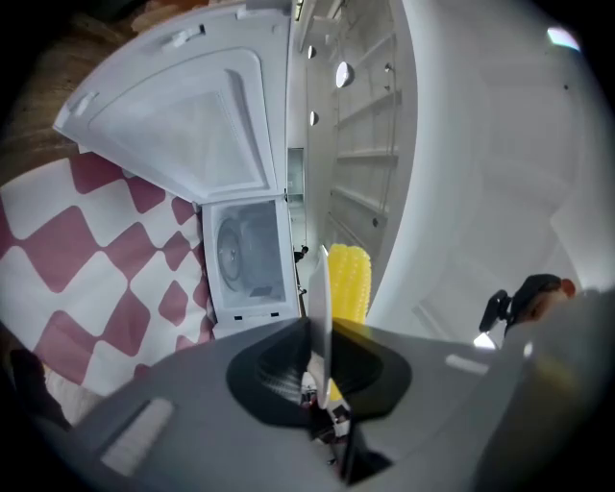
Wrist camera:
lens-to-point at [376, 280] distance: 185.2 cm.
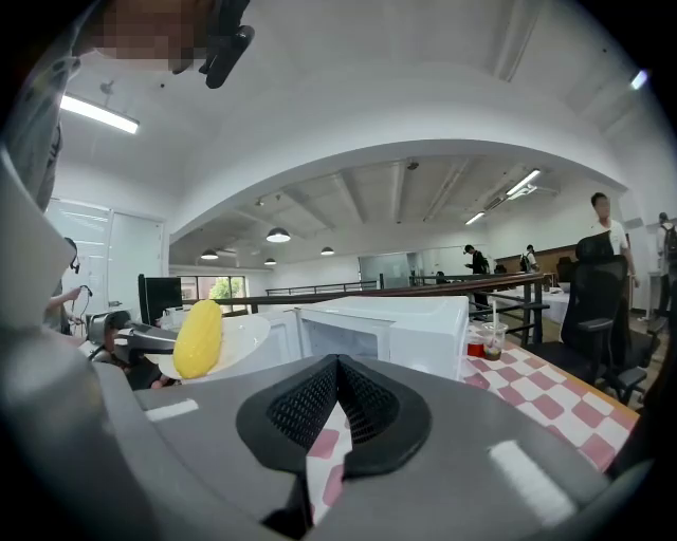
lens-to-point at [379, 247] distance: 494.2 cm.
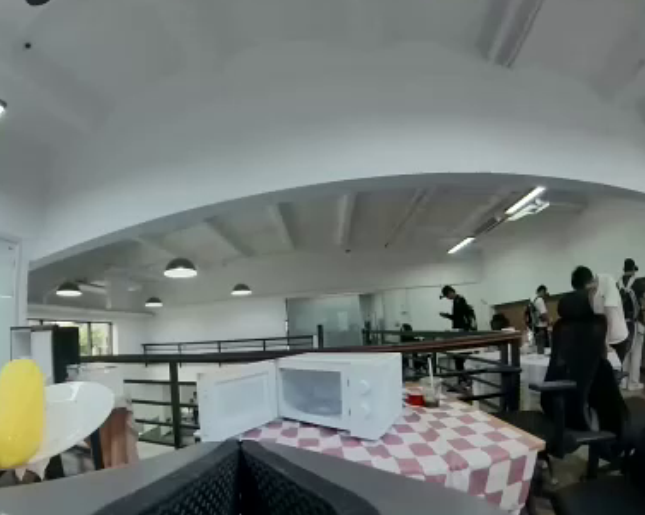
lens-to-point at [252, 307] distance: 595.0 cm.
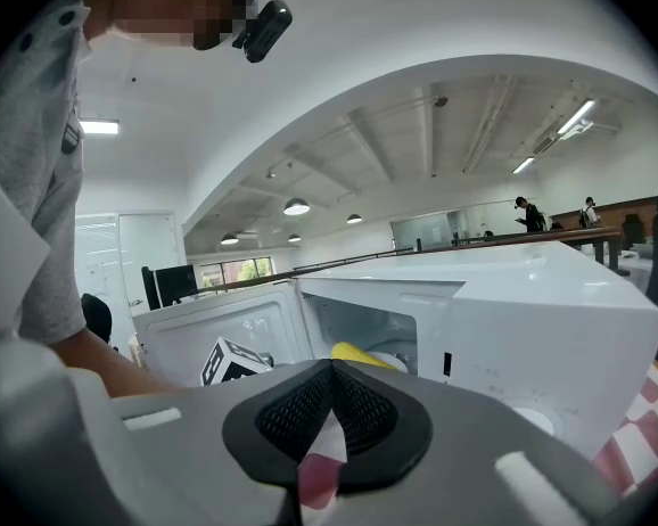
lens-to-point at [428, 278] distance: 11.5 cm.
